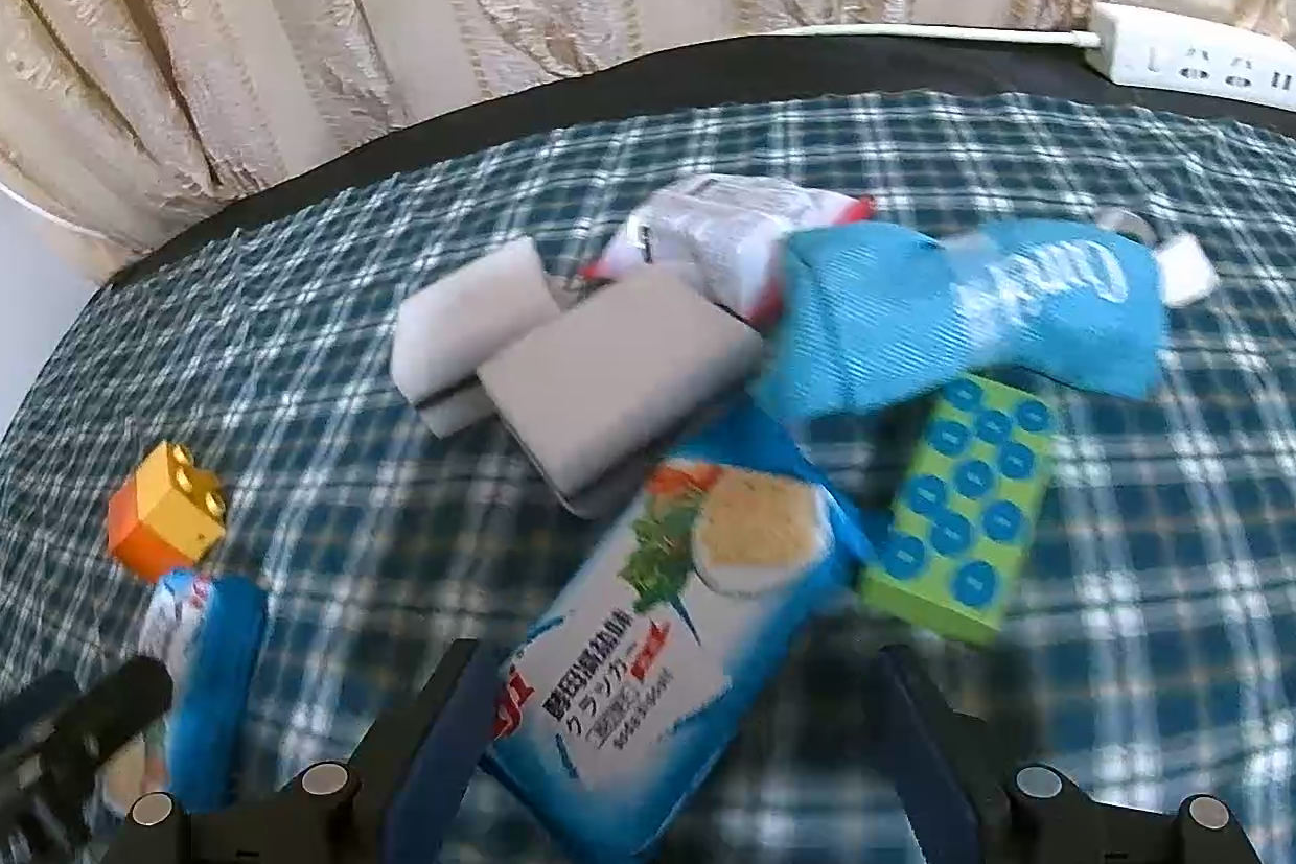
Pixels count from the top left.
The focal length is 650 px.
Question: What is the depth of the white power strip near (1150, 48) relative to the blue packet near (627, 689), as seen from the camera: closer or farther?
Answer: farther

Question: To get the blue pouch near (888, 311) over to the white power strip, would it have to move closer to the camera or farther from the camera?
Answer: farther

Question: in the frame, does the blue packet sit left or right of the blue pouch?
Answer: left

